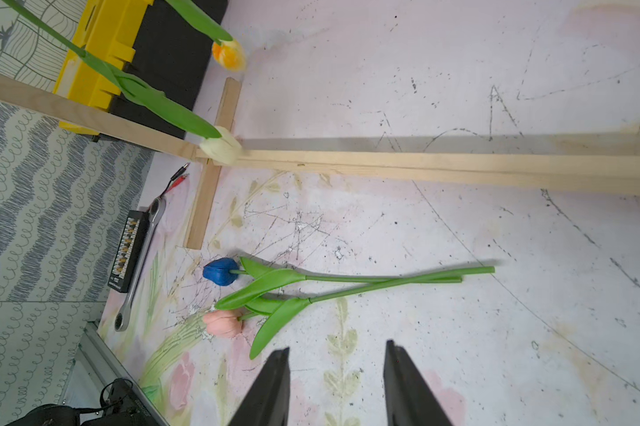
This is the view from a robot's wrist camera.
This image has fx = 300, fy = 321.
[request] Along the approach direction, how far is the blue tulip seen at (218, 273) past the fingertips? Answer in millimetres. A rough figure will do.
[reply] approximately 231 millimetres
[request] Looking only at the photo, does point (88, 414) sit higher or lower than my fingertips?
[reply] lower
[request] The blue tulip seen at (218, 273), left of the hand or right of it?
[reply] left
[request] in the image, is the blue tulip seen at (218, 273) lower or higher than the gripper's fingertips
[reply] higher
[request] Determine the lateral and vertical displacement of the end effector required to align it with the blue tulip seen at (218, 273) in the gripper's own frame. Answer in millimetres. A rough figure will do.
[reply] left by 148 millimetres, then down by 163 millimetres
